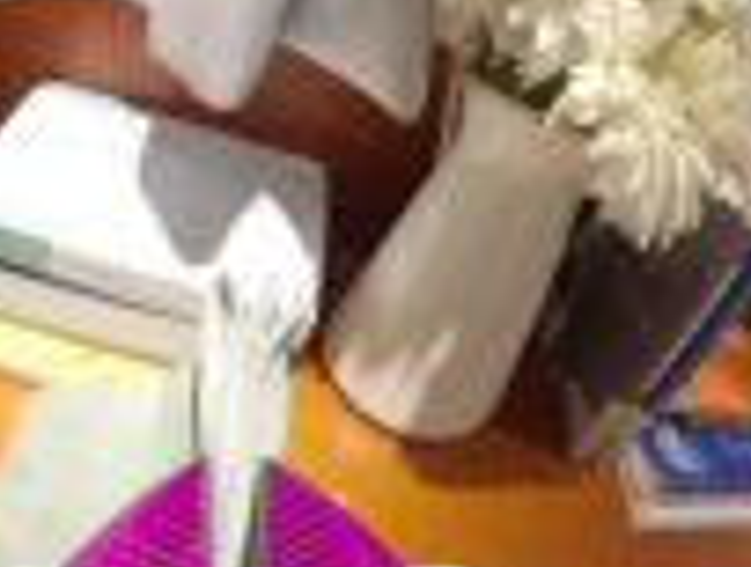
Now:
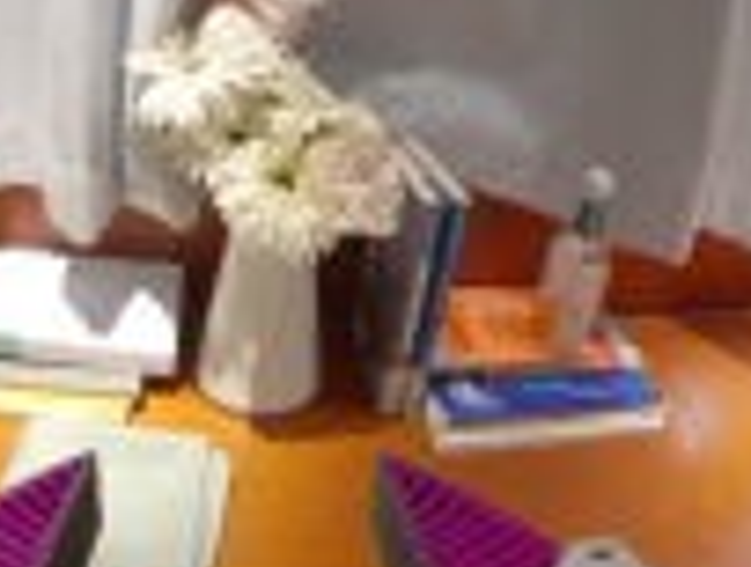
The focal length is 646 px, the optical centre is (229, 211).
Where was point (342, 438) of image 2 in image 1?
[524, 489]
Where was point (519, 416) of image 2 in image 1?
[723, 488]
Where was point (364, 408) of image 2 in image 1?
[552, 448]
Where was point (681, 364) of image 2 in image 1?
out of view
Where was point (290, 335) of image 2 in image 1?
[508, 329]
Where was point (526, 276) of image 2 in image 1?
hidden
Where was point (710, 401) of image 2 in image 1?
out of view
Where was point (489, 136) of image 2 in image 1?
out of view
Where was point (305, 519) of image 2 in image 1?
out of view
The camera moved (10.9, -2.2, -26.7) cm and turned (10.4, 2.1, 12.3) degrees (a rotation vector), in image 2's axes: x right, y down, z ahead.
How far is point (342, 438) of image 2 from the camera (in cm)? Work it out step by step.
In image 1: (524, 489)
Lens distortion: too large to triangulate
Depth ~ 59.4 cm
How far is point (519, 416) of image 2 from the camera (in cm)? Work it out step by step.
In image 1: (723, 488)
Lens distortion: too large to triangulate
Depth ~ 58.2 cm
